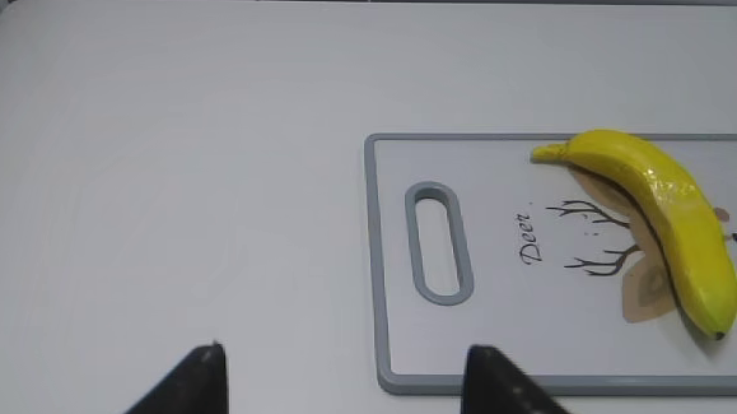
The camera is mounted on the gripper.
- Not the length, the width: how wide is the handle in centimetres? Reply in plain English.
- About 4.0cm, judging by the image.
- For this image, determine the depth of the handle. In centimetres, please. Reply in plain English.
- Estimated at 47.1cm.
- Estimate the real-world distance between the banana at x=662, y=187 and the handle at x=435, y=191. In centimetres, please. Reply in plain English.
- Best guess: 15.3cm.
